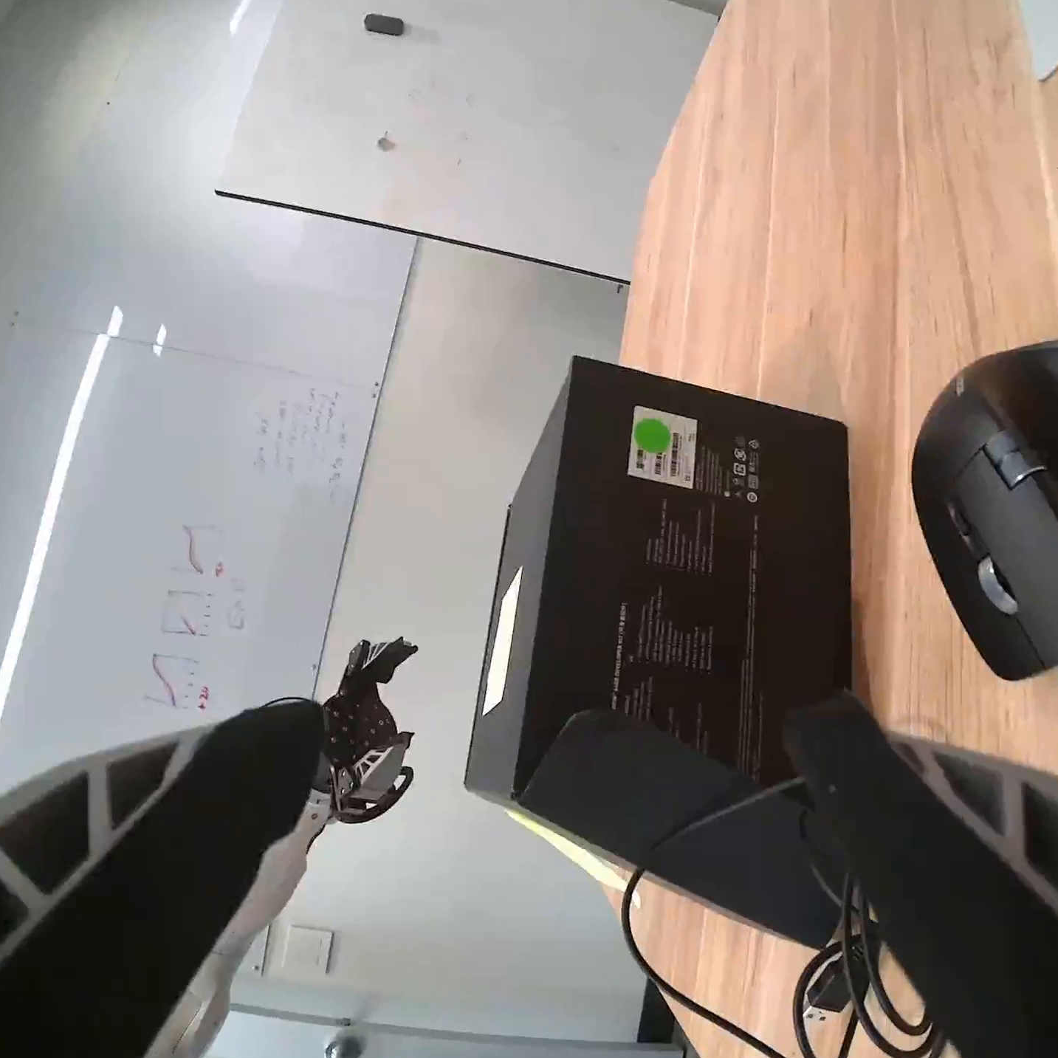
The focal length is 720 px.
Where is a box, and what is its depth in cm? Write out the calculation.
Position in the image: (668, 610)
Edges: (614, 858), (729, 394)
Size in pixels = √((729 − 614)² + (858 − 394)²) = 478 px
Actual size ≈ 23.1 cm
Distance = focal length × actual size ÷ size in pixels = 720 × 23.1 ÷ 478 = 34.8 cm
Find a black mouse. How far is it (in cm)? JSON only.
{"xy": [990, 458], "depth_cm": 21.1}
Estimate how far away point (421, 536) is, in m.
2.213
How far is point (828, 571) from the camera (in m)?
0.348
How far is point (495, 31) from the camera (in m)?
2.331
